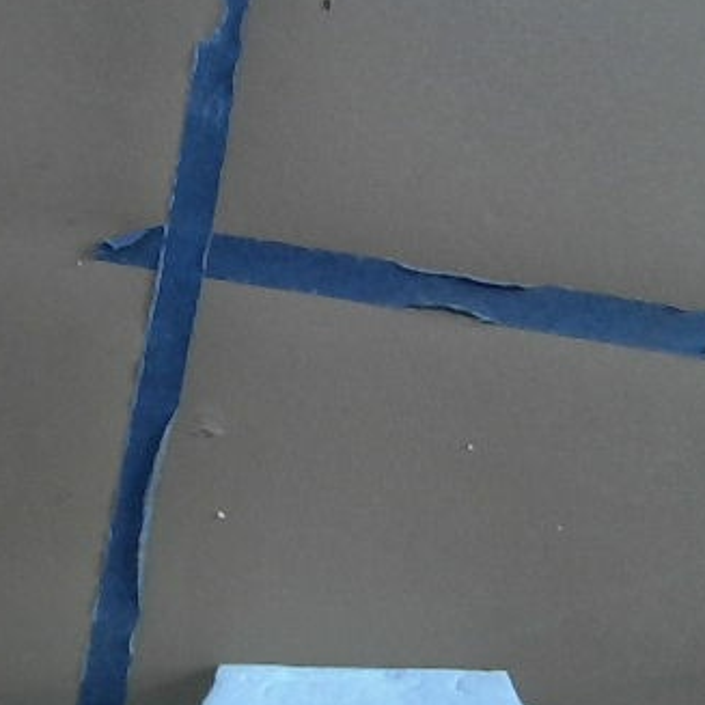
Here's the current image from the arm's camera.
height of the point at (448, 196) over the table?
approximately 0.0 centimetres
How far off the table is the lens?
approximately 21.0 centimetres
